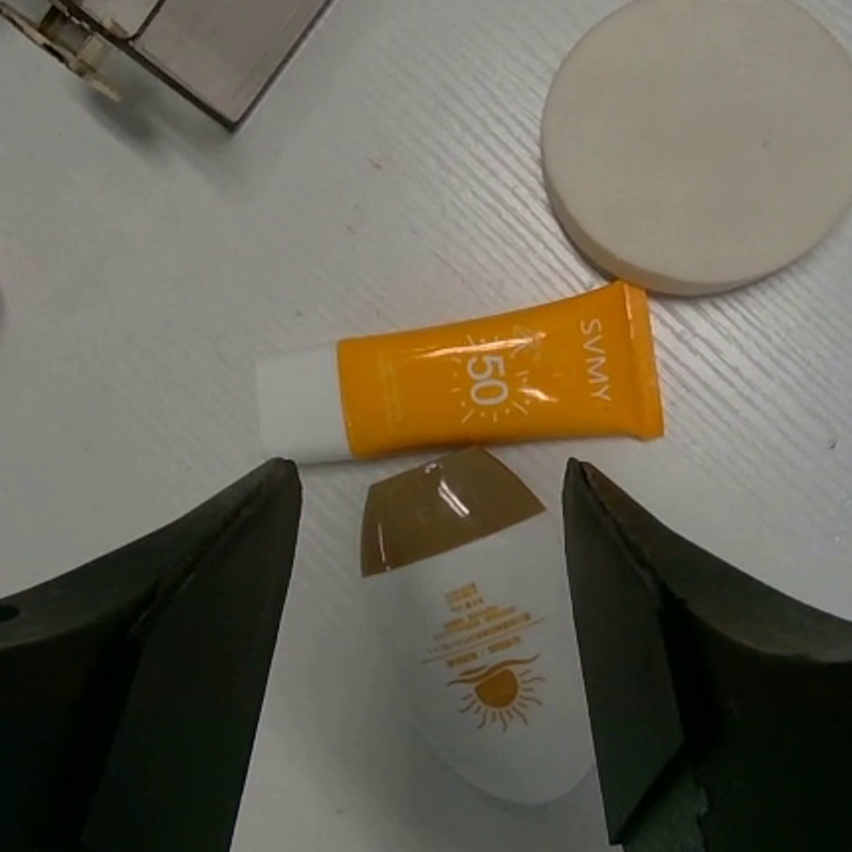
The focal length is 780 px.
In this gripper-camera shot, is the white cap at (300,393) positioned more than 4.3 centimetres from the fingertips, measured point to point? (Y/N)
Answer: Y
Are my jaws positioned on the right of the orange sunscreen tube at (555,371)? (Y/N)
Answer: N
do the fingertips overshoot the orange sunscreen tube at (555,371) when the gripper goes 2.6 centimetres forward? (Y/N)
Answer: N
